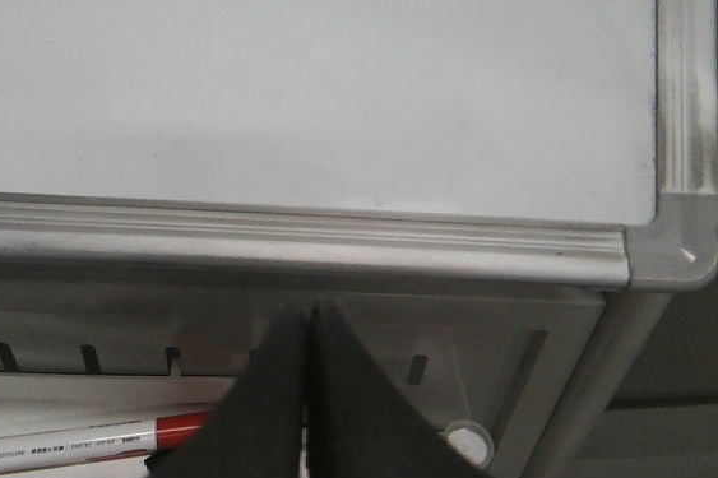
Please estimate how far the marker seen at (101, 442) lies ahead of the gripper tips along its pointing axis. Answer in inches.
5.3
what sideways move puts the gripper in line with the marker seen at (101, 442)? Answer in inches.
left by 3.9
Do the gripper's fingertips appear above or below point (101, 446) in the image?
above
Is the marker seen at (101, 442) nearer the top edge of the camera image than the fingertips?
no
